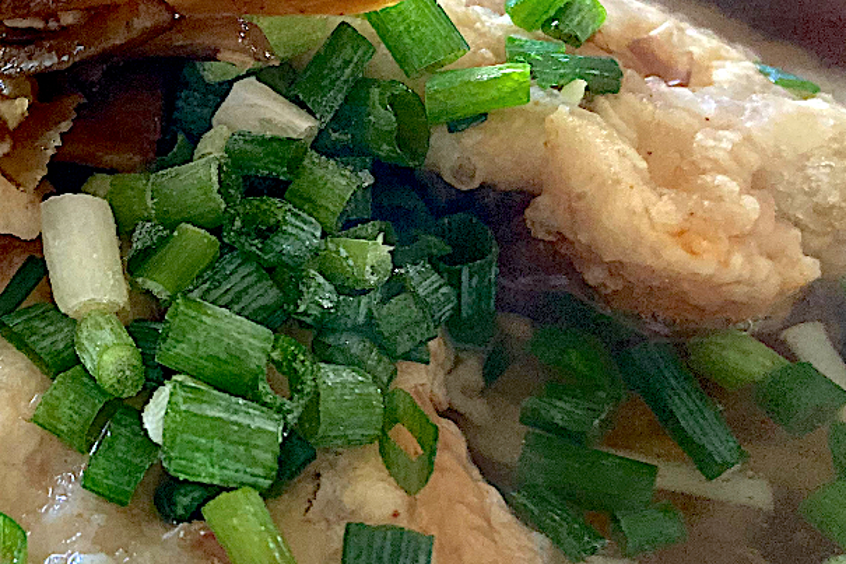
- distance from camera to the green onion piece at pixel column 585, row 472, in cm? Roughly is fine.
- Approximately 29 cm.
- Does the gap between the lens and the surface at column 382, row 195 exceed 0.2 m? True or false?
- true
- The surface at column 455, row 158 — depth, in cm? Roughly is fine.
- Its depth is about 30 cm.
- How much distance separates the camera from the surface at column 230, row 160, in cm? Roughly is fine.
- The surface at column 230, row 160 sits about 29 cm away.
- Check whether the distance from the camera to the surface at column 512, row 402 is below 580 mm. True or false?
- true
